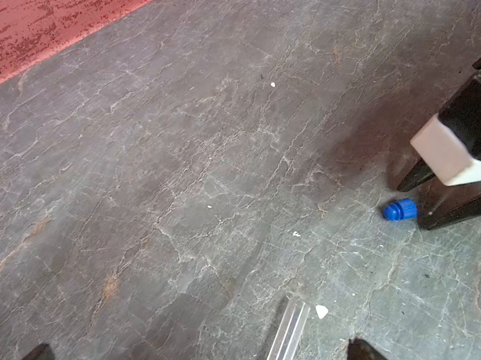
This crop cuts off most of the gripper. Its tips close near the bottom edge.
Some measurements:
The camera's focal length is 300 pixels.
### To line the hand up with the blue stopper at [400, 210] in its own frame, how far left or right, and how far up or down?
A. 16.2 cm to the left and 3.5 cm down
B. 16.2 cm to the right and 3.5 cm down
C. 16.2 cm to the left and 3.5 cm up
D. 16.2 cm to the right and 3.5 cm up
B.

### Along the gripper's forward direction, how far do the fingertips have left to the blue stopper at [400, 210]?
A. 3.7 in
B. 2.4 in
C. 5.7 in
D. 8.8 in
C.

